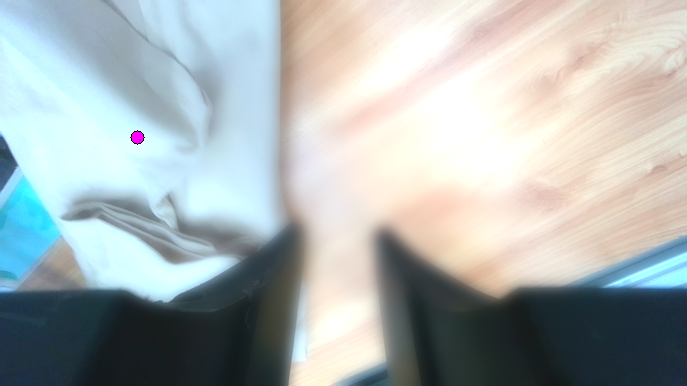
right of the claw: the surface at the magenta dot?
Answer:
No
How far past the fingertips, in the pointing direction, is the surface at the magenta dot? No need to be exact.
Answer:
10cm in the pointing direction.
